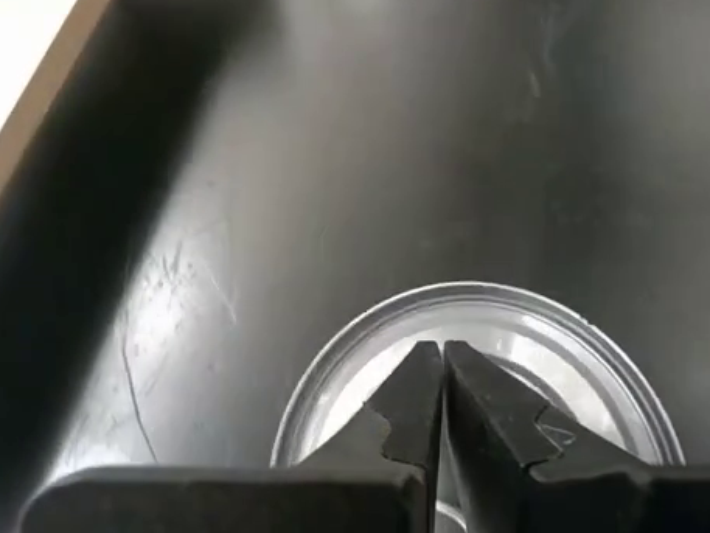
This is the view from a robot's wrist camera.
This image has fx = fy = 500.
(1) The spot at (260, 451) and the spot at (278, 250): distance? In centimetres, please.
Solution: Straight line: 6.9 centimetres.
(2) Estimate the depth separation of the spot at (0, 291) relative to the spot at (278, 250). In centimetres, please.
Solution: It's 6.1 centimetres deeper.
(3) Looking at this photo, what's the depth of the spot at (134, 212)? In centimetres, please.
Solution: Roughly 23.4 centimetres from the viewpoint.
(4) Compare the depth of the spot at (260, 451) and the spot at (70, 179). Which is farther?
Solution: The spot at (70, 179) lies farther out.
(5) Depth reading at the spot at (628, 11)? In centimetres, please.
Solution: It's about 15.9 centimetres away.
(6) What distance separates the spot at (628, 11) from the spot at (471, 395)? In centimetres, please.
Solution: Close to 15.1 centimetres.
